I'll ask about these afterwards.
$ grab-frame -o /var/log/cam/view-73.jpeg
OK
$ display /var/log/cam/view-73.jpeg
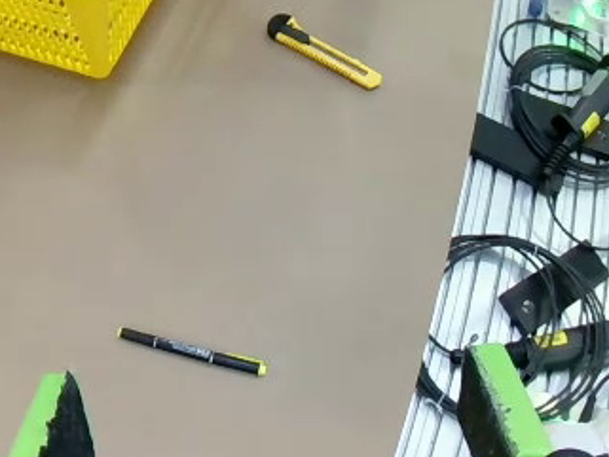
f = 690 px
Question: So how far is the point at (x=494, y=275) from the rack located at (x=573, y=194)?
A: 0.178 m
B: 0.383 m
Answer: A

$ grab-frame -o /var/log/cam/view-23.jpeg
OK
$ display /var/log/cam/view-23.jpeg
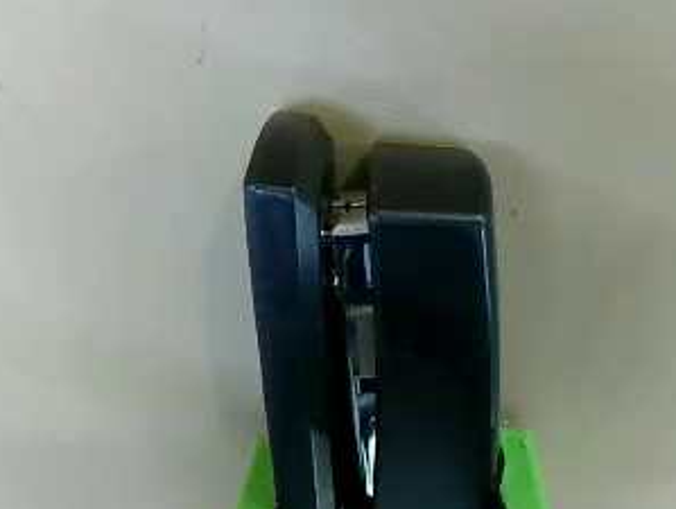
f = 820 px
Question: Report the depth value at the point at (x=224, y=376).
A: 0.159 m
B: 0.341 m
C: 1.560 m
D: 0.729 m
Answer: A

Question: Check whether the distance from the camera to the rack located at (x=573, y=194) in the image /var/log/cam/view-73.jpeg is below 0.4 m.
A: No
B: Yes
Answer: A

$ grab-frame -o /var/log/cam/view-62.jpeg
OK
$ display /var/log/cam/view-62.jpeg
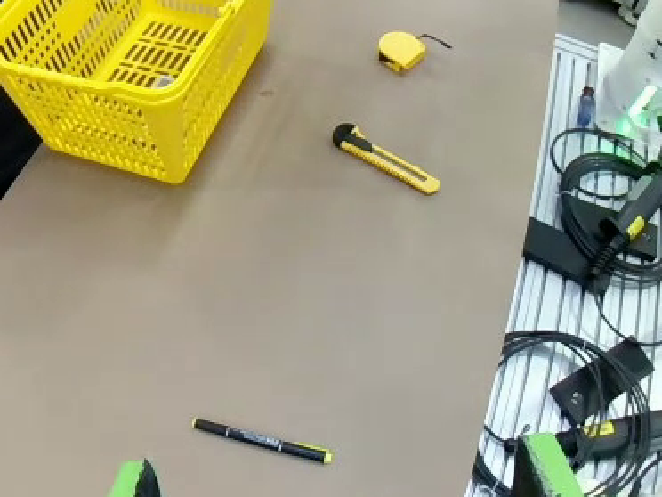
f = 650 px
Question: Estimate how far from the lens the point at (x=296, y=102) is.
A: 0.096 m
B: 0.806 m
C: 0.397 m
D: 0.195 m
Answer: B

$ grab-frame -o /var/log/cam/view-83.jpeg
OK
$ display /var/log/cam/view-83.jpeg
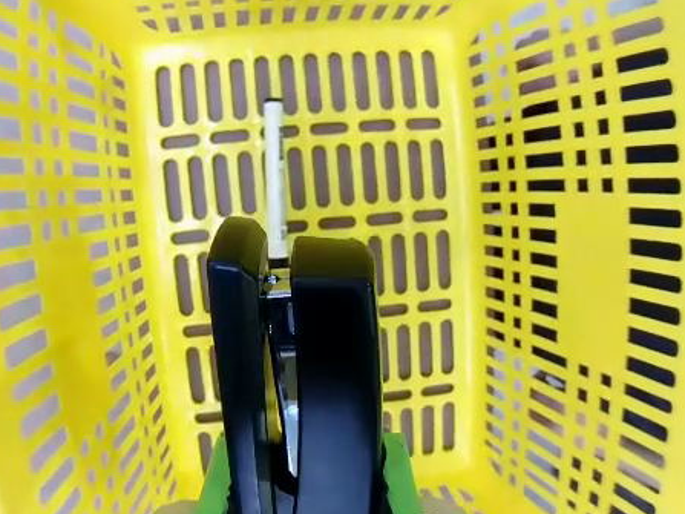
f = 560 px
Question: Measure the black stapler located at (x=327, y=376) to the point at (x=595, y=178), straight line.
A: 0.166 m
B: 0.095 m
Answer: A

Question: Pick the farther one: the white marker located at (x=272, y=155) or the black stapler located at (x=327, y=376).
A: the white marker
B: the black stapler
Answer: A

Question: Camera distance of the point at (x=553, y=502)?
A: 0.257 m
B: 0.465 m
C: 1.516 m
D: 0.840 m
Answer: A

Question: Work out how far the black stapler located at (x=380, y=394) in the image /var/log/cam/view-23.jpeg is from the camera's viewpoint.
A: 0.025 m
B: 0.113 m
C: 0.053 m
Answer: B

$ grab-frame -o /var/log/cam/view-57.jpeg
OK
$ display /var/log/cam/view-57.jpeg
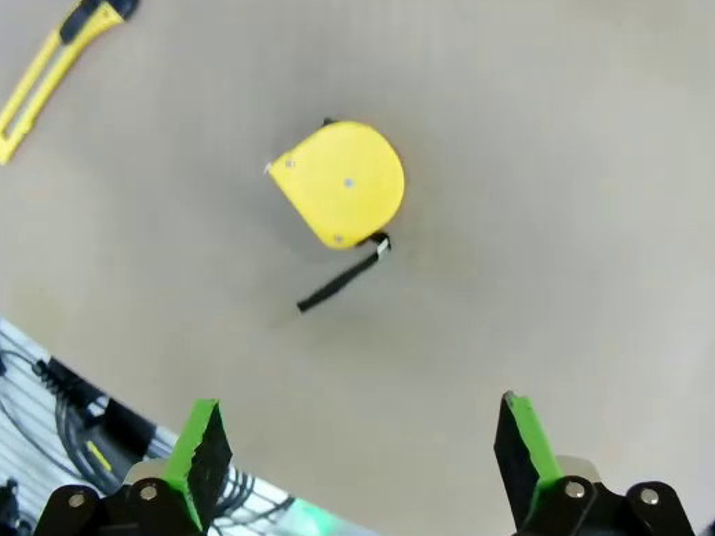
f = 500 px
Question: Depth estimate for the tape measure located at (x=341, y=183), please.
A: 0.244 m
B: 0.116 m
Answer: A

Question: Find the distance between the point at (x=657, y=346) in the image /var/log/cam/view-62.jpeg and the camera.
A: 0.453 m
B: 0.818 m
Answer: B

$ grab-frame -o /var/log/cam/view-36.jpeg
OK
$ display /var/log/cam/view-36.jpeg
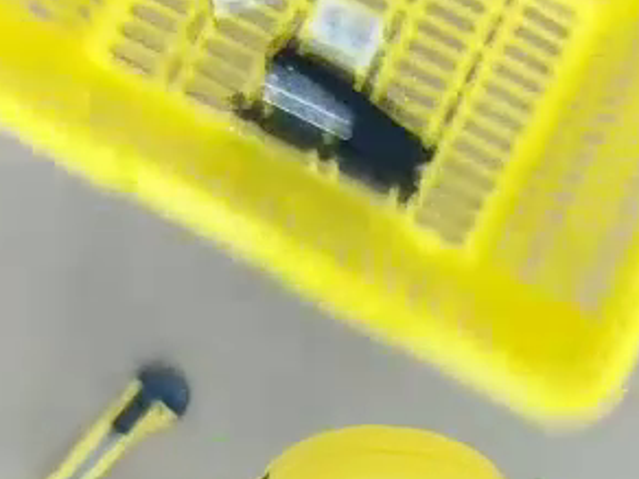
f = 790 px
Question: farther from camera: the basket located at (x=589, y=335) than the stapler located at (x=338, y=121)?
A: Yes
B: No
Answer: B

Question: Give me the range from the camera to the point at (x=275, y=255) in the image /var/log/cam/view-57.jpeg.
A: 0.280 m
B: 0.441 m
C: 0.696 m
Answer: A

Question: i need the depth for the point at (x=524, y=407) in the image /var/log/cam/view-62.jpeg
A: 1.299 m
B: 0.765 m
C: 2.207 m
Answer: B

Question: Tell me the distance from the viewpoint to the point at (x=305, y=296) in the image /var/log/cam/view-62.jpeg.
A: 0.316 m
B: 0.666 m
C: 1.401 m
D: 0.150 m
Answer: B

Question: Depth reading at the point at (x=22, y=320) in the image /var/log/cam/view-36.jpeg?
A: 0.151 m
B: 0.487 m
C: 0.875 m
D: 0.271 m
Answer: B

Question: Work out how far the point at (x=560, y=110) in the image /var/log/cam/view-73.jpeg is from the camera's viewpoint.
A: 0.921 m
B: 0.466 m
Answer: A

